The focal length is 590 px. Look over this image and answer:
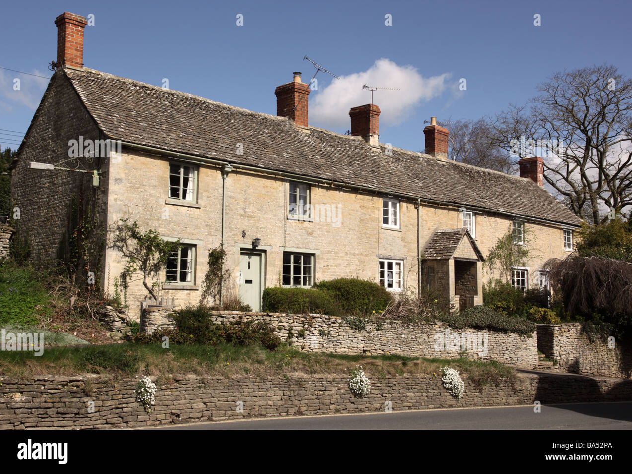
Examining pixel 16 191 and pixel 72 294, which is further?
pixel 16 191

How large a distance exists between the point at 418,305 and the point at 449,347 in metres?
2.01

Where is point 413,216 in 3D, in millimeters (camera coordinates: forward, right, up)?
(26259, 4317, 892)

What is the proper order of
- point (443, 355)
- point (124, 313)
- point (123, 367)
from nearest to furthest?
point (123, 367) < point (124, 313) < point (443, 355)

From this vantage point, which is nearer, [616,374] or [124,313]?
[124,313]

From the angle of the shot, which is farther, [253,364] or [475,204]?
[475,204]

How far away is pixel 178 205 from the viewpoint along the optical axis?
1912 centimetres

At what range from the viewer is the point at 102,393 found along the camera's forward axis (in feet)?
39.2

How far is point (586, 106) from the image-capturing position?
41.2 m

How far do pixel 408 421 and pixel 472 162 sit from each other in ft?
135

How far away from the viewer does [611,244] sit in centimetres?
2889

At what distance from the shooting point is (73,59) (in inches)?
822

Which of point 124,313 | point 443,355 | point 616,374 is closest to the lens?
point 124,313

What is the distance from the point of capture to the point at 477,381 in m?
17.9

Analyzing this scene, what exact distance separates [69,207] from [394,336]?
11.8 metres

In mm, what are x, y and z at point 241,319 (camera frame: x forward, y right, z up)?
(17261, -2172, -2397)

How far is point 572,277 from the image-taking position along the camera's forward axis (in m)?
25.8

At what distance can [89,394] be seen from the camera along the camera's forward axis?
11.8m

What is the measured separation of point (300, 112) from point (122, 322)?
43.6 ft

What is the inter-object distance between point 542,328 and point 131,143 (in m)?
17.9

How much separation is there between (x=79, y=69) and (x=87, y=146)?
3.64m

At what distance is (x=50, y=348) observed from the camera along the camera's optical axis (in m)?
12.8

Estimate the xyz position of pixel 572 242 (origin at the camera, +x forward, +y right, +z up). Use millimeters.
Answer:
(34688, 15062, -334)
